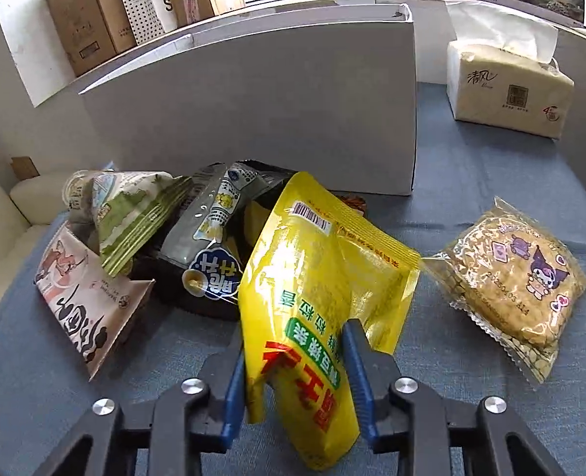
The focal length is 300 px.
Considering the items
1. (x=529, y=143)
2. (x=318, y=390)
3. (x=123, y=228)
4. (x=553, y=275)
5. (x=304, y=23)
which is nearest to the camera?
(x=318, y=390)

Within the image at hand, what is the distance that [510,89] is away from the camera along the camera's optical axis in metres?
0.22

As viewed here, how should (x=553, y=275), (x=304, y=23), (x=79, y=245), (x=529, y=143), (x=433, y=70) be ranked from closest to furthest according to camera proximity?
1. (x=553, y=275)
2. (x=79, y=245)
3. (x=529, y=143)
4. (x=304, y=23)
5. (x=433, y=70)

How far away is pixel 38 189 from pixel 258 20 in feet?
3.09

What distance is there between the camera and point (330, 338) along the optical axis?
0.10m

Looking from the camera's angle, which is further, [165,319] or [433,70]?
[433,70]

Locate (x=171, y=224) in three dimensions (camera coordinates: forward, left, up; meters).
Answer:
(0.172, 0.073, 0.009)

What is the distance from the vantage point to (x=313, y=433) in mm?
91

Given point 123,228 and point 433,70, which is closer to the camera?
point 123,228

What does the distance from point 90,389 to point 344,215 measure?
18.3 centimetres

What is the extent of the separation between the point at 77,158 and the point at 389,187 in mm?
879

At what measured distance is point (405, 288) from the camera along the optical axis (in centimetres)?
13.3

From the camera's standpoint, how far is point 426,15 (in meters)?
0.29

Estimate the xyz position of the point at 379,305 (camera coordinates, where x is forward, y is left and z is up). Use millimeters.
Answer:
(127, -38, -30)

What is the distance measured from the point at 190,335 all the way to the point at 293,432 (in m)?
0.09

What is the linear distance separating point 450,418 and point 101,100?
1.021ft

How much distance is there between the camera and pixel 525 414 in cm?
9.1

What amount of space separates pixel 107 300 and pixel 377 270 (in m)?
0.15

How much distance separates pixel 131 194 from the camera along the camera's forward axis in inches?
6.31

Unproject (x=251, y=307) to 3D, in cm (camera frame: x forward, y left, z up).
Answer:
(10.1, 1.4, -2.4)

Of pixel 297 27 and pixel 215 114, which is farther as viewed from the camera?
pixel 215 114

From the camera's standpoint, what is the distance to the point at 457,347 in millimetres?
125

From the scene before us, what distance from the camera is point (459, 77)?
23.8cm
